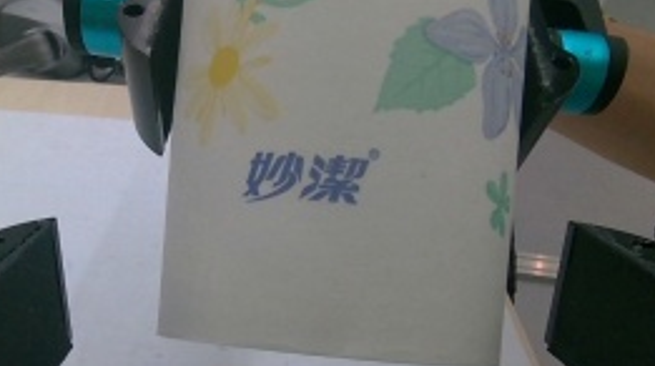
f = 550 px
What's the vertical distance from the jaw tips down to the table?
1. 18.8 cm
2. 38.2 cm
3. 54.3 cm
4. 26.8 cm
1.
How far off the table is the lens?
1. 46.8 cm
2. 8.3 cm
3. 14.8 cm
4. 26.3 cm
4.
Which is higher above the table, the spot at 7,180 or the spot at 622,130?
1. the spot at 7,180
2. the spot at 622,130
2.
